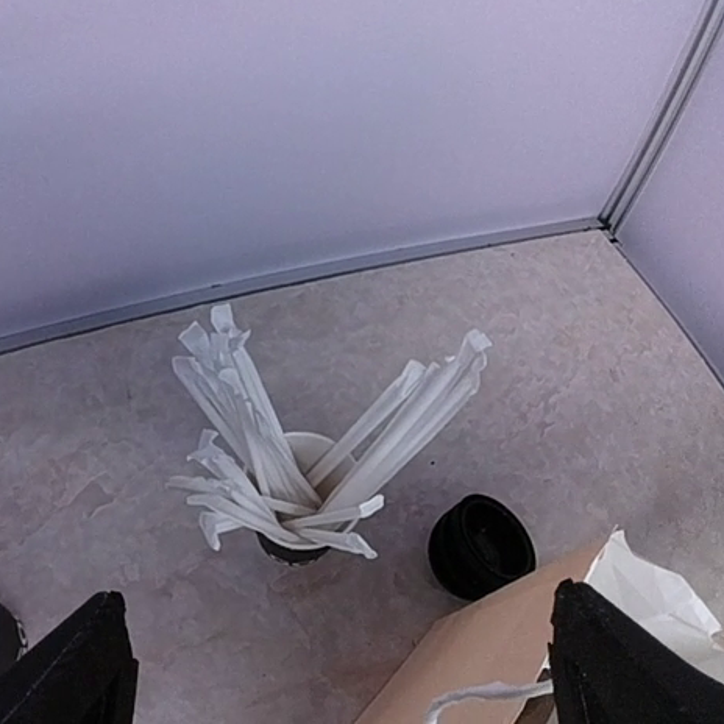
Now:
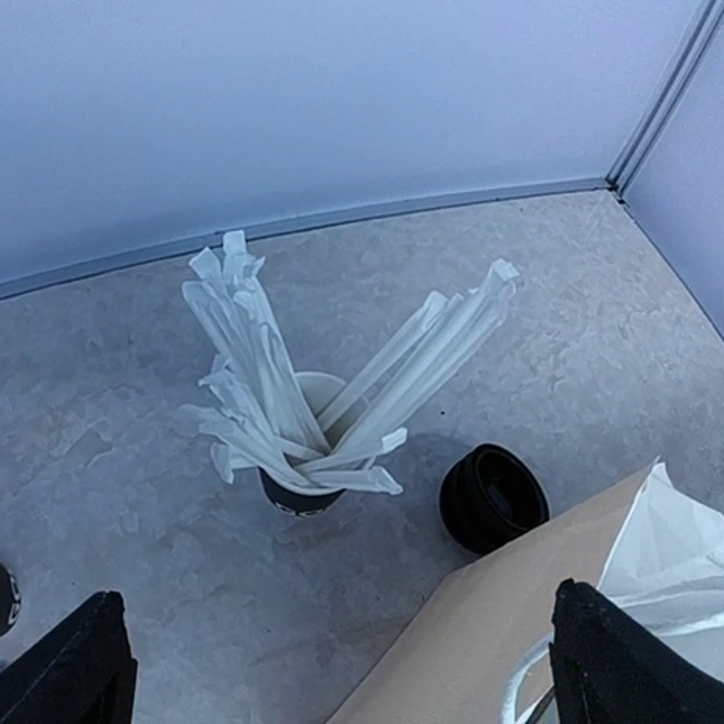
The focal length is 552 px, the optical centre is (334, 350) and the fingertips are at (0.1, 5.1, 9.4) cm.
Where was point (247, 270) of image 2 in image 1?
[233, 343]
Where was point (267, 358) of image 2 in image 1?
[253, 428]
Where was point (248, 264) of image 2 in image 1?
[235, 337]
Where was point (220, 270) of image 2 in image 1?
[208, 344]
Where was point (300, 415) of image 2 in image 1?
[290, 475]
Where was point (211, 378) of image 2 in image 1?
[198, 454]
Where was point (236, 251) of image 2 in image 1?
[223, 326]
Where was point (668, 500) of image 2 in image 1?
[630, 563]
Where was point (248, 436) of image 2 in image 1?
[235, 503]
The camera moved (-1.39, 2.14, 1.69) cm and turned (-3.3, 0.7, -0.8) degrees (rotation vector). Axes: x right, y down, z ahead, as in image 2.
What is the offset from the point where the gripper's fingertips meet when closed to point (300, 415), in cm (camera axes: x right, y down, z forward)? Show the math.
Match in image 1: (290, 475)
Lens distortion: too large to triangulate
Depth ≈ 35.9 cm
Right of the camera = (x − centre x) × depth ÷ focal length = (300 − 334) × 35.9 ÷ 552 = -2.2 cm
Down from the camera = (y − centre y) × depth ÷ focal length = (415 − 350) × 35.9 ÷ 552 = 4.2 cm
From the fingertips = (right, down, depth) − fingertips = (-2.2, 4.2, 35.9) − (0.1, 5.1, 9.4) = (-2.3, -0.9, 26.5) cm
Is that point where the fingertips would close? no
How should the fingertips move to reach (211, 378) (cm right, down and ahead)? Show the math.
Match in image 1: (198, 454)
Lens distortion: too large to triangulate
Depth ≈ 23.8 cm
Right of the camera = (x − centre x) × depth ÷ focal length = (211 − 334) × 23.8 ÷ 552 = -5.3 cm
Down from the camera = (y − centre y) × depth ÷ focal length = (378 − 350) × 23.8 ÷ 552 = 1.2 cm
From the fingertips = (right, down, depth) − fingertips = (-5.3, 1.2, 23.8) − (0.1, 5.1, 9.4) = (-5.4, -3.9, 14.4) cm
Is that point where the fingertips would close? no
